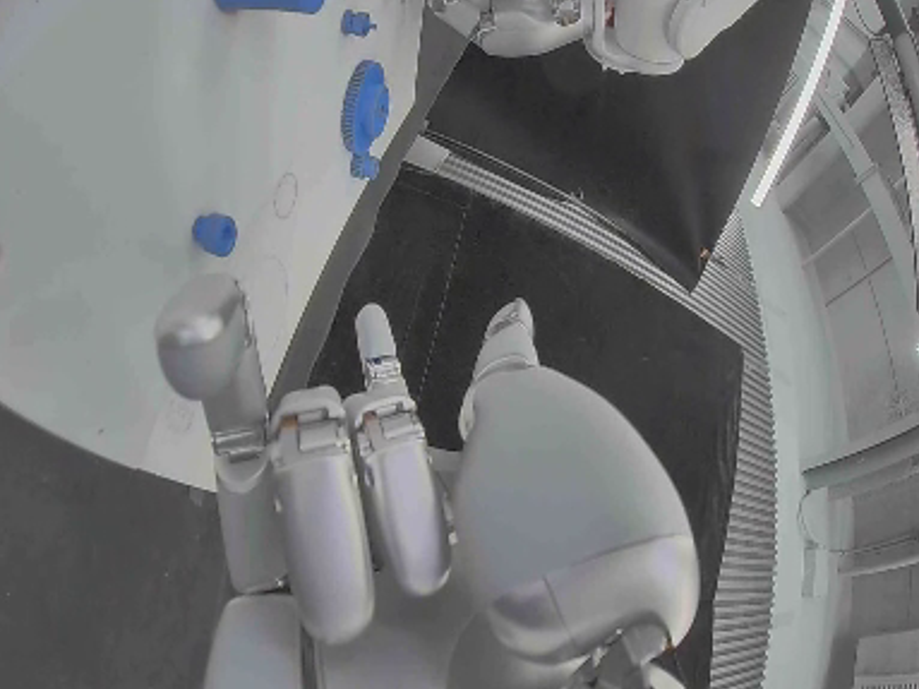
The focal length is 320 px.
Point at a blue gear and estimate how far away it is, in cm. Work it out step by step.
Position in the image: (365, 114)
Edge pixels: (353, 173), (375, 63)
Span in the image = √((375 − 353)² + (173 − 63)²) = 112 px
Real span ≈ 7.3 cm
Depth = focal length × real span ÷ span in the image = 320 × 7.3 ÷ 112 = 20.9 cm
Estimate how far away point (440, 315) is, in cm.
80.9
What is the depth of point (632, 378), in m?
0.856
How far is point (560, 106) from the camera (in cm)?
77.8
